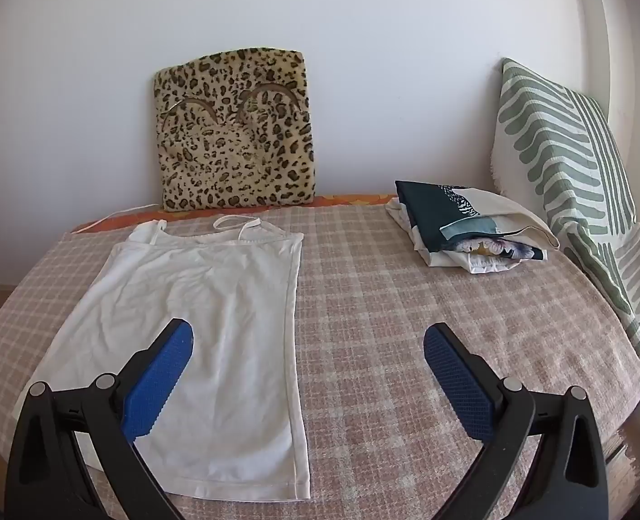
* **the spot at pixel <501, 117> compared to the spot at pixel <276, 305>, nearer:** the spot at pixel <276, 305>
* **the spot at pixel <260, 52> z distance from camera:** 46.1 centimeters
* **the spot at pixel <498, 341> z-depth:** 27.7 centimeters
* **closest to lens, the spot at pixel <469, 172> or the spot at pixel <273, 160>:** the spot at pixel <273, 160>
